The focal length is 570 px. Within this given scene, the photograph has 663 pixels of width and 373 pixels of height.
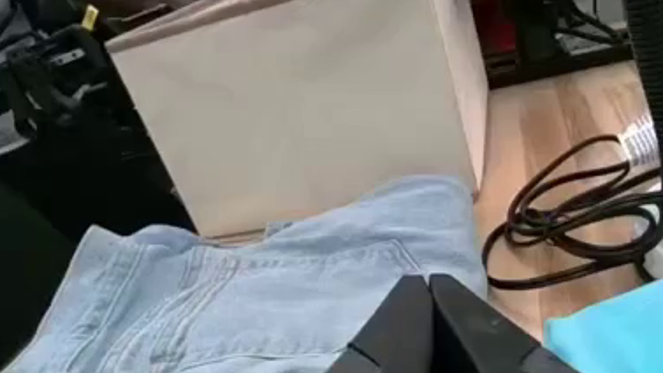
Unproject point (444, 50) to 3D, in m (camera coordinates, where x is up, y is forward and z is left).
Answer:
(0.105, 0.436, -0.087)

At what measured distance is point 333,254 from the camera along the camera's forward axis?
0.429 metres

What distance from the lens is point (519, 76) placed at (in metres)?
0.703

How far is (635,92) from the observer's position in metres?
0.570

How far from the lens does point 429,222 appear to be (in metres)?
0.404

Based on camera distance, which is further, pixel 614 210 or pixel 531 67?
pixel 531 67

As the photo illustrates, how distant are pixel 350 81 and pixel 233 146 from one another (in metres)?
0.130

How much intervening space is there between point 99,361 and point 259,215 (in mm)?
224

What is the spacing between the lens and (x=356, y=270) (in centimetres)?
40.0

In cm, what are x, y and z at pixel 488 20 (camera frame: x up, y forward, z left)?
(21.2, 72.0, -20.1)

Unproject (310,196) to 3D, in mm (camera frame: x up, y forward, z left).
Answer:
(-9, 532, 18)

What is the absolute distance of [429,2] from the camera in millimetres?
422

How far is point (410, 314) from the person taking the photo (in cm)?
8.5

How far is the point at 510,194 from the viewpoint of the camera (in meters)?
0.466

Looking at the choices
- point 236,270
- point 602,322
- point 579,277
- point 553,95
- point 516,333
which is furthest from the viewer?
point 553,95

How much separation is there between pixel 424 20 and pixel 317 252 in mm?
194

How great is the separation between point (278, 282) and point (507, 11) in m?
0.462

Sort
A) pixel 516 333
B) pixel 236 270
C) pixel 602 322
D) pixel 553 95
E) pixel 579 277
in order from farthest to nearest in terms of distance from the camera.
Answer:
1. pixel 553 95
2. pixel 236 270
3. pixel 579 277
4. pixel 602 322
5. pixel 516 333

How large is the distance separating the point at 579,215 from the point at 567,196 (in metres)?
0.085

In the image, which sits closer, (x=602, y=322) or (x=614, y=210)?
(x=602, y=322)

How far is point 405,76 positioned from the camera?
0.453m

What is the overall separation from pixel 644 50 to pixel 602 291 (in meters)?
0.138
